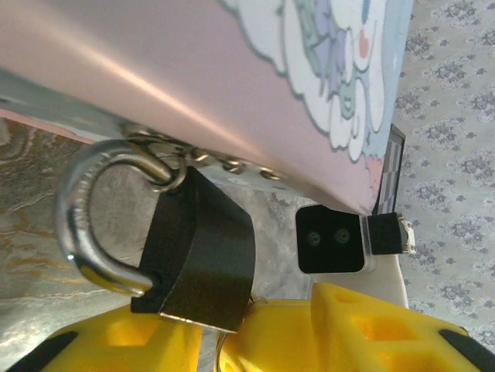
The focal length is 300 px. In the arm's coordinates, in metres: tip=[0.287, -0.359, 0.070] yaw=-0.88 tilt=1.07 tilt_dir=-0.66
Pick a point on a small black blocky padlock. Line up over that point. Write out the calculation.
Small black blocky padlock: at (206, 260)
Where the gripper would land: (138, 260)
Error right in the image ≈ -0.022 m (measured parallel to the ground, though from here the point appears right of the landing spot)
Error up in the image ≈ 0.023 m
Image right, in the arm's axes = (cos(yaw), sin(yaw)) = (cos(-0.88), sin(-0.88)) = (0.637, -0.771)
Image up, in the arm's axes = (-sin(yaw), cos(yaw)) = (0.771, 0.637)
Move = error right × image right + error up × image up = -0.022 × (0.637, -0.771) + 0.023 × (0.771, 0.637) = (0.004, 0.032) m
Target = tip + move = (0.287, -0.359) + (0.004, 0.032) = (0.291, -0.327) m
Length of the move = √(0.004² + 0.032²) = 0.032 m
Lined up before the move (within 0.02 m)? 0.032 ≥ 0.02, so no
